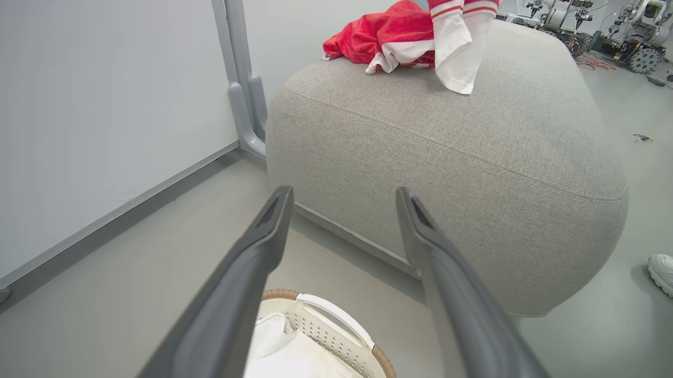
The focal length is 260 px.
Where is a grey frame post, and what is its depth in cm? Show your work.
Position in the image: (242, 79)
Edge pixels: (229, 81), (259, 75)
Apparent size = sqrt((259 - 229)^2 + (81 - 75)^2) = 31 px
True size: about 8.4 cm
Distance from the camera = focal length * true size / apparent size = 260 * 8.4 / 31 = 70.5 cm
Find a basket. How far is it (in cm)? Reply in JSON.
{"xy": [326, 322], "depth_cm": 35.8}
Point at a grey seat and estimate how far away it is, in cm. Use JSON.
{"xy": [447, 147], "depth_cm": 33.2}
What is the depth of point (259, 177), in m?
0.737
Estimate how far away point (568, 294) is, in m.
0.324
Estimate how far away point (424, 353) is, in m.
0.444
